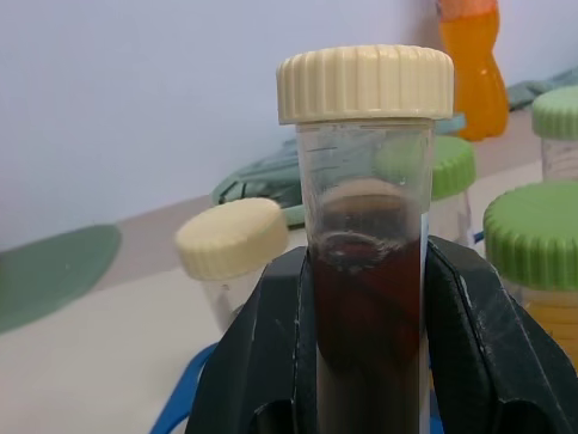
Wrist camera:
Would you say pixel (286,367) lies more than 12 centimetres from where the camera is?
no
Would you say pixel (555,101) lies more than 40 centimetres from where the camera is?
no
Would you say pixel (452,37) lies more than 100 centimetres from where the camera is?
no
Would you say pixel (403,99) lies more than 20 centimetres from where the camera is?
no
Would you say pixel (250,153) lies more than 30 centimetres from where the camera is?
yes
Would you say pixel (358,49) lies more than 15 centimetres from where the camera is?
no
